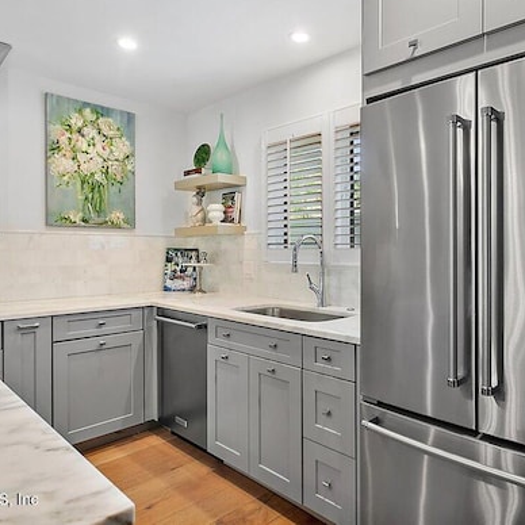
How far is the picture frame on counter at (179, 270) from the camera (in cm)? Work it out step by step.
Opposite edges: (181, 248), (181, 291)
Physical span ≈ 34.8 cm
Span in the image = 291 - 248 = 43 px
Focal length ≈ 490 px
Depth = focal length * physical span / span in the image = 490 * 34.8 / 43 = 396.6 cm
